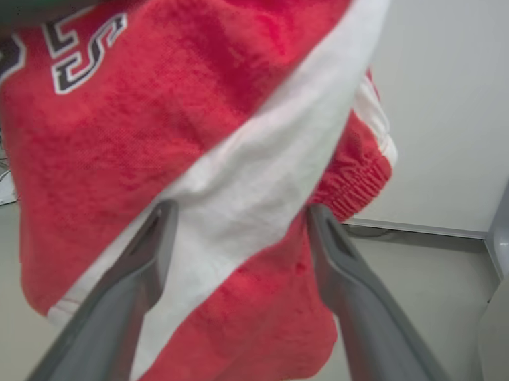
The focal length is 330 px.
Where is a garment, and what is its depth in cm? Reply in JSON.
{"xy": [185, 95], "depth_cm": 8.4}
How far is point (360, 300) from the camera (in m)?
0.073
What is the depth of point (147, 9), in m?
0.080
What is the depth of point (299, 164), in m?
0.091
